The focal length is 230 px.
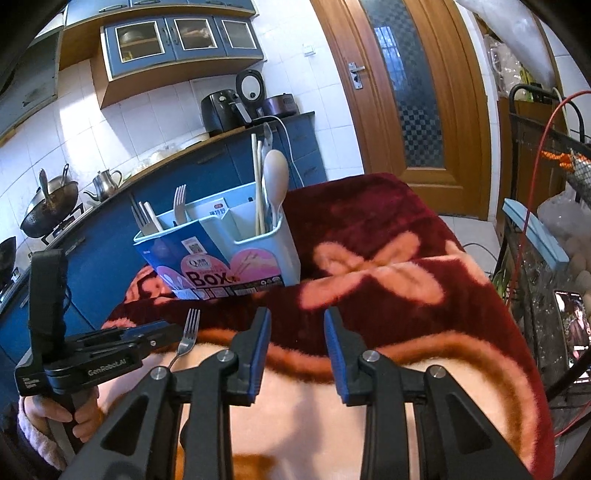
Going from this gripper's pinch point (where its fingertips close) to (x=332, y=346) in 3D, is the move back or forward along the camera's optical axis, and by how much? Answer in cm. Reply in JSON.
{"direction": "back", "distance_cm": 3.5}

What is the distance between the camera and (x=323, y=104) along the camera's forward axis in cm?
126.0

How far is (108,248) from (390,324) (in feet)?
2.57

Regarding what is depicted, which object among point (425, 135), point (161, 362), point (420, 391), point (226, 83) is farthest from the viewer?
point (226, 83)

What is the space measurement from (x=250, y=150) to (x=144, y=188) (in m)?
0.55

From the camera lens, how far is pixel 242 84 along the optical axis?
1.17 meters

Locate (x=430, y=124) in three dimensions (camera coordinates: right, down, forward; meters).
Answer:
(0.777, -0.767, 0.978)

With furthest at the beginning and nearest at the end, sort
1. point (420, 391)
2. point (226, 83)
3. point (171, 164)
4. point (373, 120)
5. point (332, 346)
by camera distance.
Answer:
1. point (226, 83)
2. point (373, 120)
3. point (171, 164)
4. point (332, 346)
5. point (420, 391)

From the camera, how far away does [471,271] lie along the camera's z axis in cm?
17.8

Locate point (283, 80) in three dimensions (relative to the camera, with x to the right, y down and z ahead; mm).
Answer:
(-92, -1251, 1250)

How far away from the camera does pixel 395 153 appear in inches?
47.52

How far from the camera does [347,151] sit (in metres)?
1.40

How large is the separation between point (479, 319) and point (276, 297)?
204 millimetres

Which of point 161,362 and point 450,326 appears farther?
point 161,362

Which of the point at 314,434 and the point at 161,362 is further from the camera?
the point at 161,362

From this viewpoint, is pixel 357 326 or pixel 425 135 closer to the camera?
pixel 357 326

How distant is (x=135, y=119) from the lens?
2.861 feet

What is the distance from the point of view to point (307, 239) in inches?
12.80

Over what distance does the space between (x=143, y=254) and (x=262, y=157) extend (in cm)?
18.8

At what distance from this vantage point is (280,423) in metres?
0.13

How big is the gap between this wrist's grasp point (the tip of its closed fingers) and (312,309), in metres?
0.09

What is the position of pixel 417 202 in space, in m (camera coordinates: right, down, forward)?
(0.190, -0.084, 0.310)

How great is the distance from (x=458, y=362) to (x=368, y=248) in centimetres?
18.2

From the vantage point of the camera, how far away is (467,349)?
0.403 feet

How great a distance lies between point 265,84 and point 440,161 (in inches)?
52.73

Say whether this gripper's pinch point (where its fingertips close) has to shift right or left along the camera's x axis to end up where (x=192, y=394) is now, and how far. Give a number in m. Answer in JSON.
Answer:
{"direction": "left", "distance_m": 0.034}

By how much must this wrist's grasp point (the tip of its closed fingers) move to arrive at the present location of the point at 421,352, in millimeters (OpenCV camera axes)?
(93, 35, 11)
